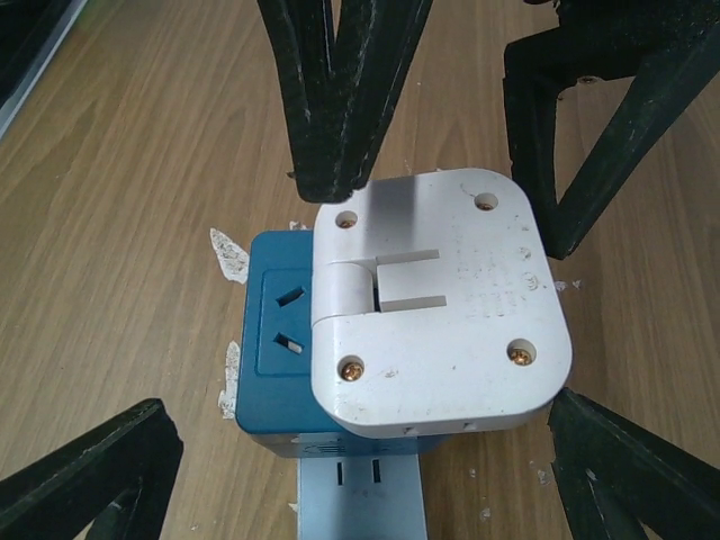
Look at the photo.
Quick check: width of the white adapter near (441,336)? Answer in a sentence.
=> Edge to edge, the white adapter near (441,336) spans 56 mm.
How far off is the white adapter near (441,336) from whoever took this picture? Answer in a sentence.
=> The distance between the lens and the white adapter near (441,336) is 96 mm.
